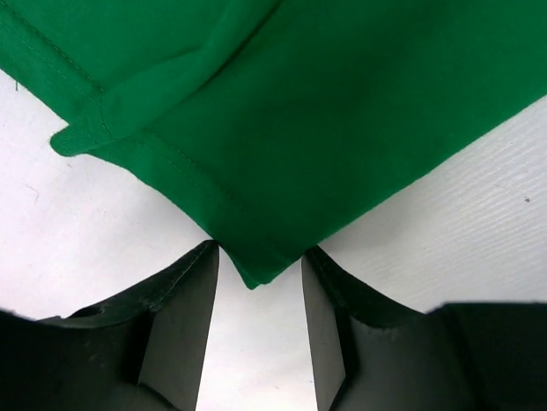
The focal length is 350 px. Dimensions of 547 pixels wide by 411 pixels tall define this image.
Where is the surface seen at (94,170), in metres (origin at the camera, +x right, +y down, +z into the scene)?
(-0.073, -0.014, 0.140)

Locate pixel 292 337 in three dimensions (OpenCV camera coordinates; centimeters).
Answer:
(1.1, 7.2, 18.6)

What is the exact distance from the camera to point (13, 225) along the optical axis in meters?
0.166

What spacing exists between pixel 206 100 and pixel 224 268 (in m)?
0.080

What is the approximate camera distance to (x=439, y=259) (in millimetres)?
142

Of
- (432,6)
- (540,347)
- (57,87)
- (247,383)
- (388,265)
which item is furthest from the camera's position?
(247,383)

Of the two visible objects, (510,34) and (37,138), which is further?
(37,138)

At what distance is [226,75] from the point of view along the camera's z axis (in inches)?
4.38

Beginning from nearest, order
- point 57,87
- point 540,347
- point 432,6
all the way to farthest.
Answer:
1. point 540,347
2. point 432,6
3. point 57,87

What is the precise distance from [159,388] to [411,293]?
0.118 m

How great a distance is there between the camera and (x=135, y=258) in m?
0.168

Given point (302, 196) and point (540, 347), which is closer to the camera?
point (540, 347)

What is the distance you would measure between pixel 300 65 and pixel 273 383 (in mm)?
192

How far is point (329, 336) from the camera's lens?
84 millimetres

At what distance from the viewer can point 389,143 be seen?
11.6 centimetres

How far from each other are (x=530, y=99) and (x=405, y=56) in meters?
0.039

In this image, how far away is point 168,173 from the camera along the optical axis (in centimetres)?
13.2

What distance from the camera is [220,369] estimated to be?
0.216 meters

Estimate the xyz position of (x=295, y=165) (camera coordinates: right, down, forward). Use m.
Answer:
(0.008, -0.015, 0.125)

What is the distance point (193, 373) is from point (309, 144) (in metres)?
0.085

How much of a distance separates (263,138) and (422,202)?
0.063 meters

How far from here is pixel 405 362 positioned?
0.047 meters

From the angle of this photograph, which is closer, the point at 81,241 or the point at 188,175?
the point at 188,175
